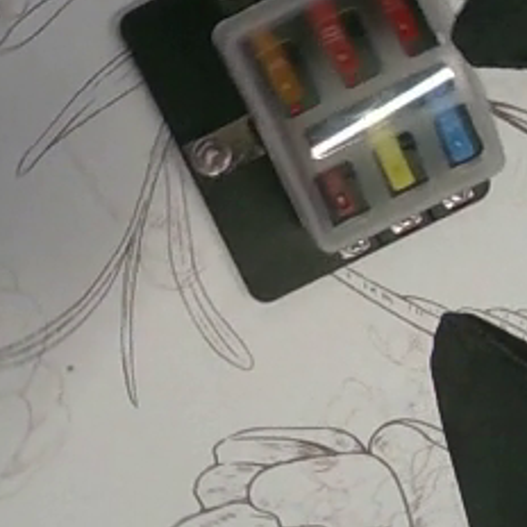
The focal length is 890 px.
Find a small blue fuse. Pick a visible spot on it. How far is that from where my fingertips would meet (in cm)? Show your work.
Where the fingertips would meet: pixel (145, 328), depth ≈ 15.0 cm
Small blue fuse: pixel (457, 128), depth ≈ 21.1 cm
Ahead = object depth - fingertip depth = 21.1 - 15.0 = 6.1 cm
Right of the fingertips ≈ 7.1 cm
Down from the fingertips ≈ -4.0 cm
Total distance = sqrt(ahead^2 + right^2 + down^2) = sqrt(6.1^2 + 7.1^2 + (-4.0)^2) = 10.2 cm
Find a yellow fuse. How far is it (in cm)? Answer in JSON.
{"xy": [391, 155], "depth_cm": 21.1}
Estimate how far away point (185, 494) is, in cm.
25.6
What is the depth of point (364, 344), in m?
0.25
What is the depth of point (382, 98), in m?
0.21
